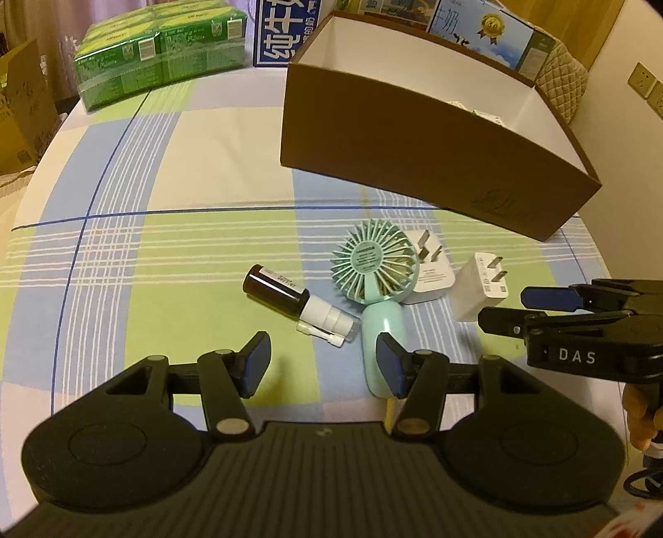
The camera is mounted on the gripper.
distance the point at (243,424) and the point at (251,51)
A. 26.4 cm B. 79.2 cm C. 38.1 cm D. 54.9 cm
D
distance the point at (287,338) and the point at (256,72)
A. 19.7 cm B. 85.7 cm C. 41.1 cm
C
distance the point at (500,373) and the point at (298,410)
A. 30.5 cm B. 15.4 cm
B
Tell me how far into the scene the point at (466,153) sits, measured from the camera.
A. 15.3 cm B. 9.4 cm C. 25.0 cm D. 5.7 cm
C
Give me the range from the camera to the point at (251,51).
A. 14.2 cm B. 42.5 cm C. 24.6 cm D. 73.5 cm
B
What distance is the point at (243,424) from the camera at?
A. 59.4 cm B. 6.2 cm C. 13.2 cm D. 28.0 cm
B
